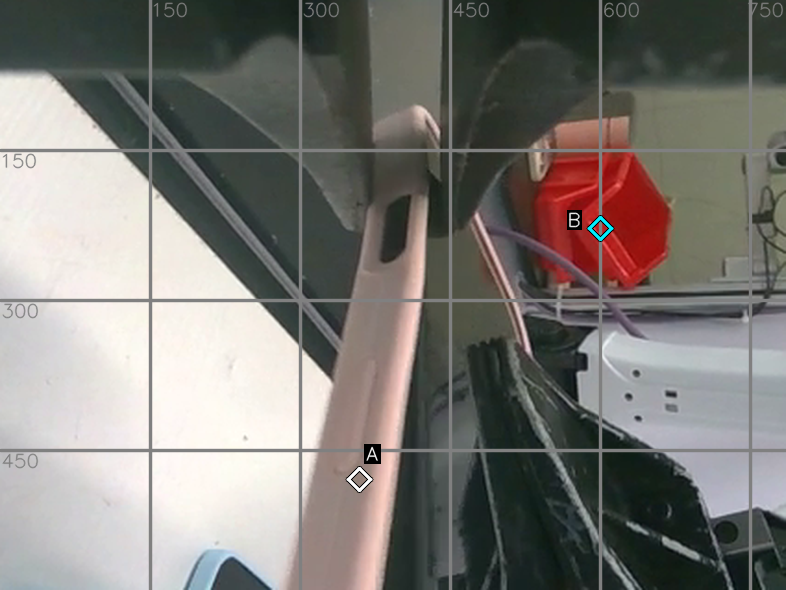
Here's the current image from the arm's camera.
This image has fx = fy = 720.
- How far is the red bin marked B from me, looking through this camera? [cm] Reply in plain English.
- It's 90.9 cm away.
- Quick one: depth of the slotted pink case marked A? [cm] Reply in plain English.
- The camera is 8.2 cm from the slotted pink case marked A.
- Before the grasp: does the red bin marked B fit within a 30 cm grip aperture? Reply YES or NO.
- YES
